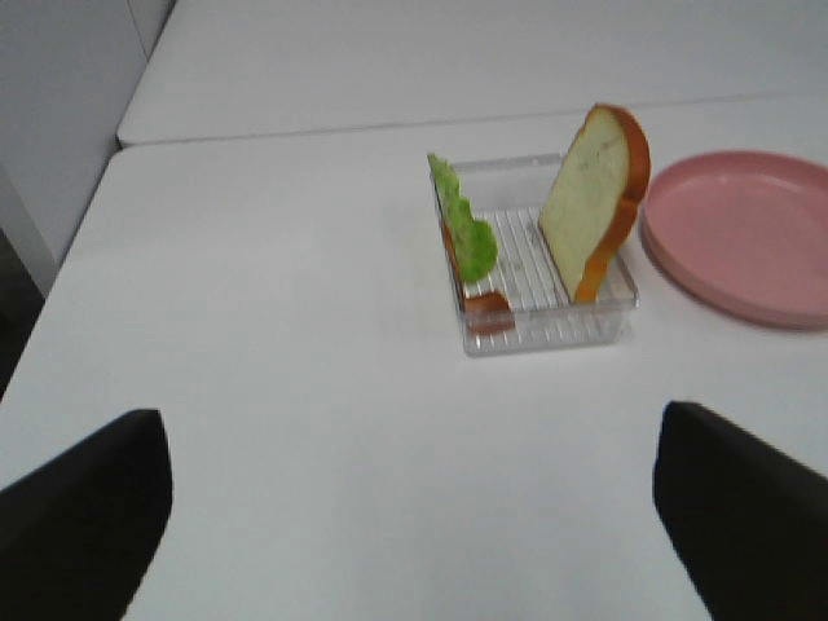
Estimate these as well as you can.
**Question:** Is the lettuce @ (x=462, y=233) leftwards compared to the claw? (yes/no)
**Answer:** No

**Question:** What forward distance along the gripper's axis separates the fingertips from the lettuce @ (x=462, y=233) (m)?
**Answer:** 0.421m

